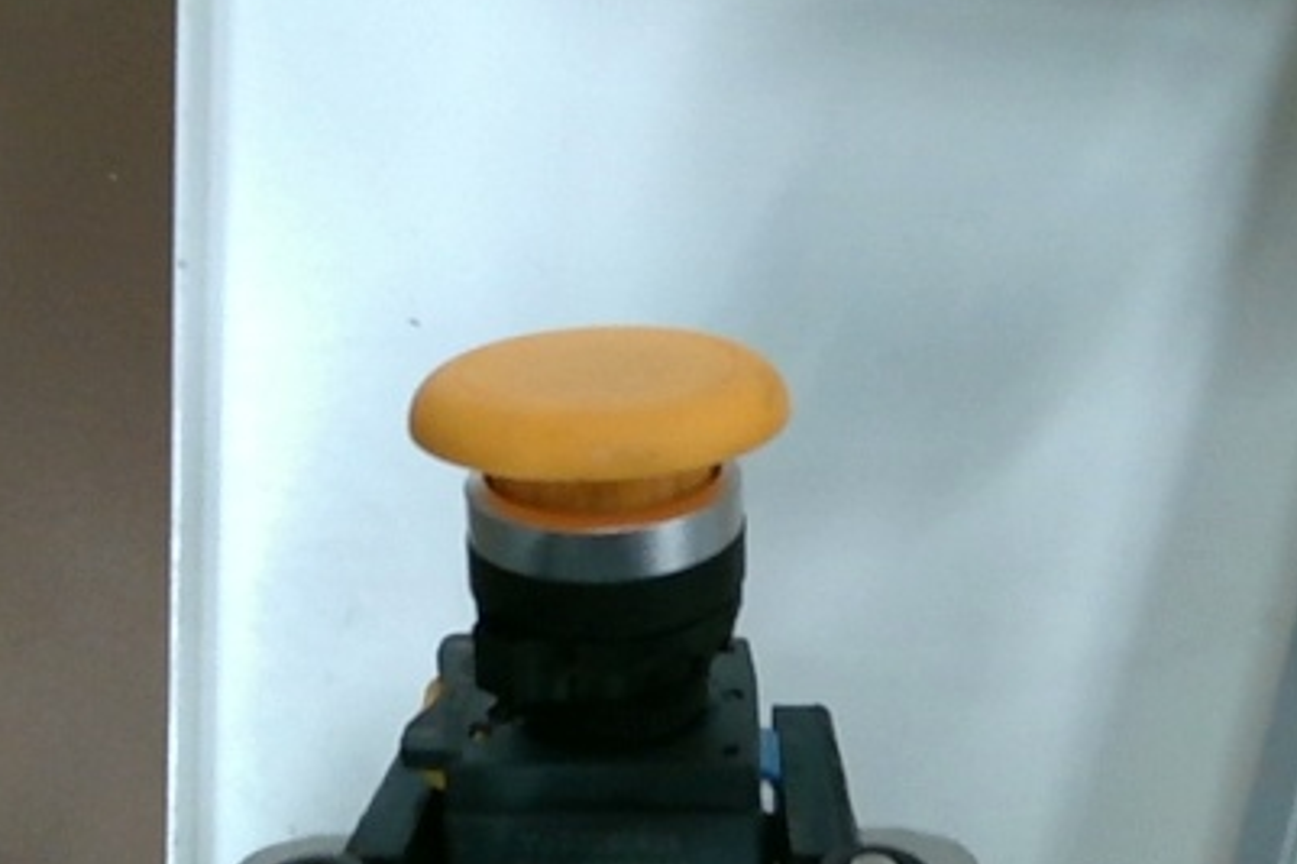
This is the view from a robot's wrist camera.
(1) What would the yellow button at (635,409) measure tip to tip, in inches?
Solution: 1.5 inches
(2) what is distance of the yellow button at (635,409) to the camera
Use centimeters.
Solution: 12.1 centimeters
